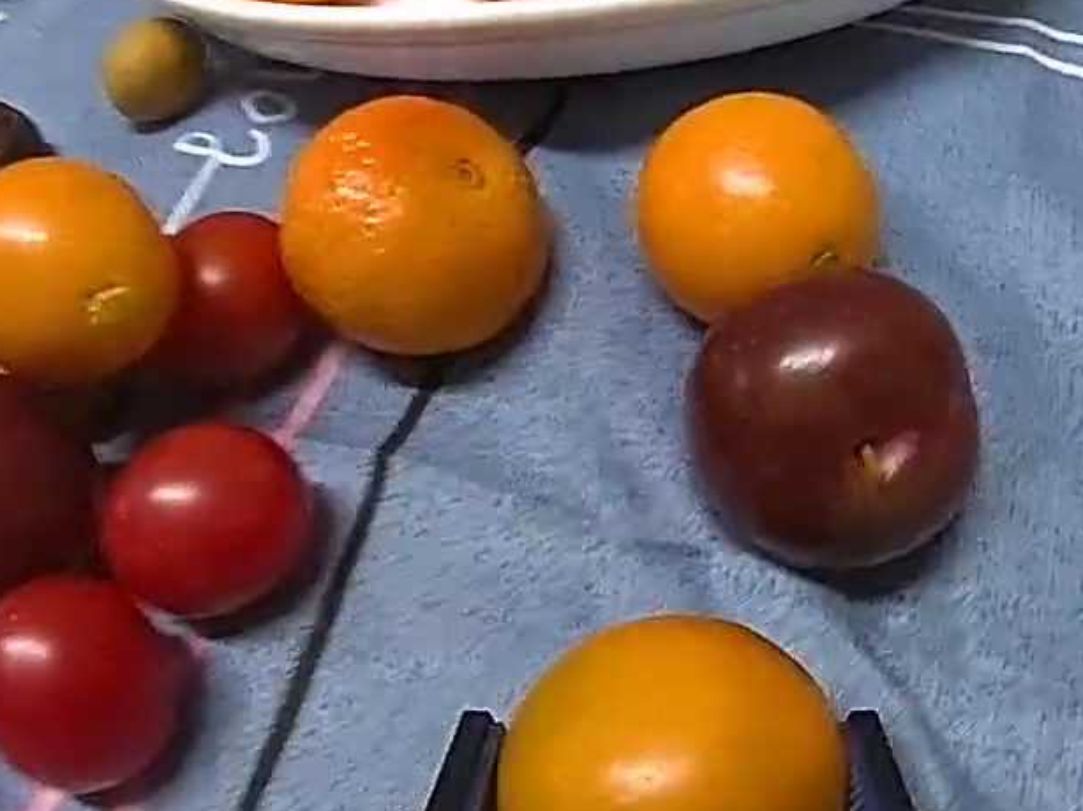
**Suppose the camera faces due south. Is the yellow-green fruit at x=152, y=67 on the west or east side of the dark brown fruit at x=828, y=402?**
east

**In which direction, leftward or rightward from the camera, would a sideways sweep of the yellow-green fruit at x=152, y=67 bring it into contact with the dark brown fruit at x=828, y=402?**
rightward

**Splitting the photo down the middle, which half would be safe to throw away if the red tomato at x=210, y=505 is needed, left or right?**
right

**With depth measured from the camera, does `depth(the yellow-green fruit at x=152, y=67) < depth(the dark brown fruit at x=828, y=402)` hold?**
no

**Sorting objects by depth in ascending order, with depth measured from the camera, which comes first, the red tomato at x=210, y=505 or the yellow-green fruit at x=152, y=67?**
the red tomato

